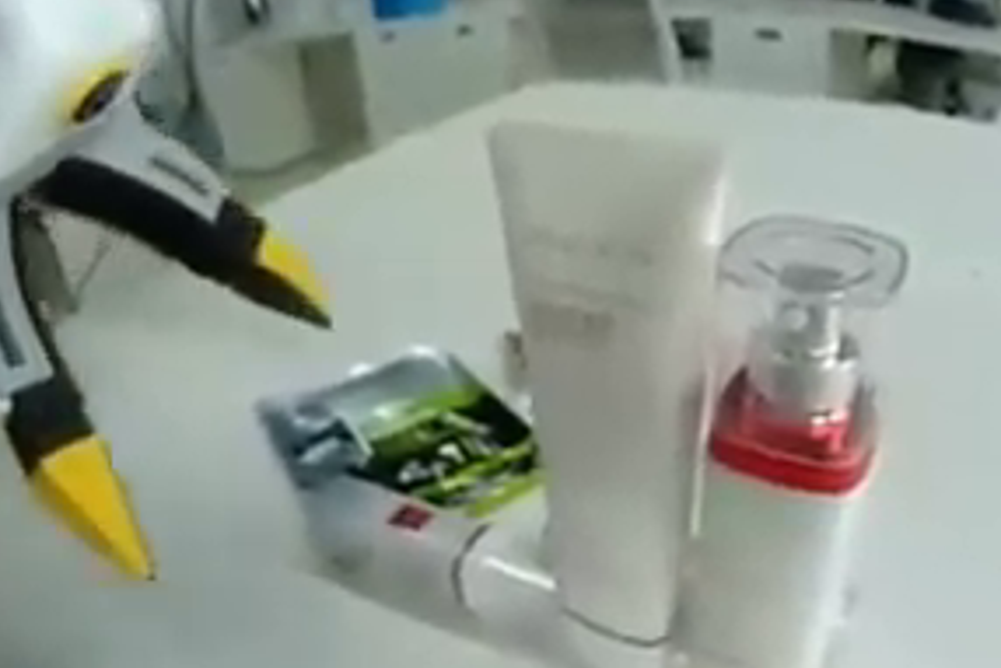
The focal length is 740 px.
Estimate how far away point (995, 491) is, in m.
0.309
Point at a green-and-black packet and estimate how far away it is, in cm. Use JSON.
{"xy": [407, 424], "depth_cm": 39.1}
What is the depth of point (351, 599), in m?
0.298
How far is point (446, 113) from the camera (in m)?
2.710
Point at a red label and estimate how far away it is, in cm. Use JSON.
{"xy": [411, 515], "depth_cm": 29.3}
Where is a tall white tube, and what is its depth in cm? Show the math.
Position in the image: (607, 361)
Endpoints: (526, 381), (708, 381)
Size in the image = 708 − 526 = 182 px
Real size ≈ 4.6 cm
Distance = focal length × real size / size in the image = 740 × 4.6 / 182 = 18.7 cm
